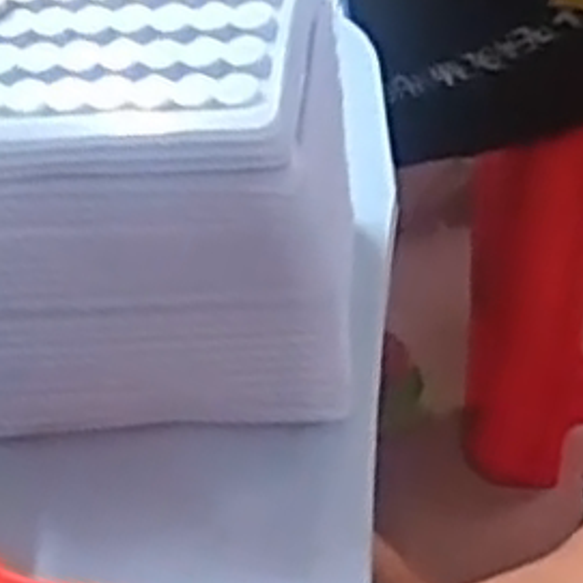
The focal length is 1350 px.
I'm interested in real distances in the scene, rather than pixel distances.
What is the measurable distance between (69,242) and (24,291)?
29mm

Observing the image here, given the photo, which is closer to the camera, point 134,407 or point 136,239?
point 136,239

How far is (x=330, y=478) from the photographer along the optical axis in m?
0.446

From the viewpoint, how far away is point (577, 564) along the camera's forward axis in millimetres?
261

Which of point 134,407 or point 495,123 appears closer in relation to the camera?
point 134,407

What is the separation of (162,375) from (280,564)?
7.3cm

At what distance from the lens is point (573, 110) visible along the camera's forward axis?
86.5 cm

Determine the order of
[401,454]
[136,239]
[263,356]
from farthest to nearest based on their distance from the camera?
[401,454], [263,356], [136,239]

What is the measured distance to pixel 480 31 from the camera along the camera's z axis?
0.848 meters

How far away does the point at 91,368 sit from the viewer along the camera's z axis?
436 mm

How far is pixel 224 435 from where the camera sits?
0.451 m

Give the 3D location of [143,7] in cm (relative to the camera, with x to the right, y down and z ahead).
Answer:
(-4.2, -8.1, 38.9)

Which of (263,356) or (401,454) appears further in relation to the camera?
(401,454)

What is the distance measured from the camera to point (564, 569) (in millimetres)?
259

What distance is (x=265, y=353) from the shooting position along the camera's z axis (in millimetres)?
428

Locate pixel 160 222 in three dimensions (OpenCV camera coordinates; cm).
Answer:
(-3.6, -1.9, 38.0)

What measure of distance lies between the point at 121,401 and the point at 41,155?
0.367 feet

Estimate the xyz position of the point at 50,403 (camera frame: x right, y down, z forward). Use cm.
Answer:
(-7.9, 3.7, 45.0)

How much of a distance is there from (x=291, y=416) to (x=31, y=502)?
0.303ft

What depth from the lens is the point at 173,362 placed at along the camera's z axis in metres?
0.433

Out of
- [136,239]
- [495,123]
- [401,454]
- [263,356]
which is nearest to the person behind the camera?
[136,239]

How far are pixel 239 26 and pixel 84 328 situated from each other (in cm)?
10.8

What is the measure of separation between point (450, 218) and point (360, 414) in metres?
0.986
